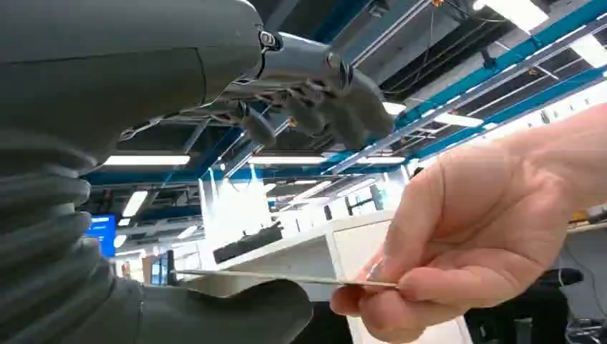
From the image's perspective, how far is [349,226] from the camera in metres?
0.43

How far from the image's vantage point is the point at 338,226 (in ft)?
1.38
